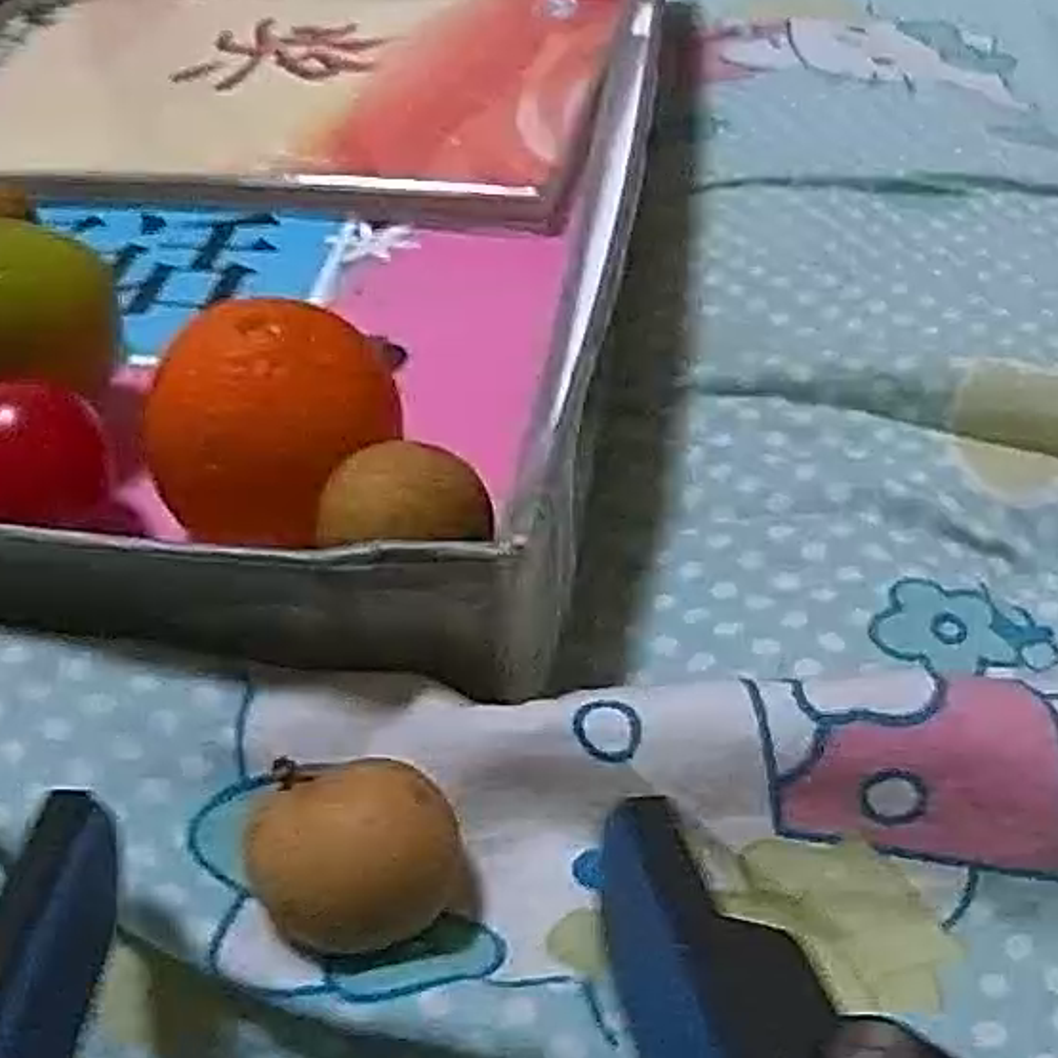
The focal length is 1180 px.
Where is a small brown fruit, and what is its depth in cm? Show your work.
Location: (355, 851)
Endpoints: (243, 873), (465, 848)
Size in the image = √((465 - 243)² + (873 - 848)²) = 223 px
Actual size ≈ 2.5 cm
Distance = focal length × actual size / size in the image = 1180 × 2.5 / 223 = 13.2 cm
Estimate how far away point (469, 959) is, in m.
0.12
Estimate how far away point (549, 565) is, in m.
0.15
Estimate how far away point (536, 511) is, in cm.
13.8
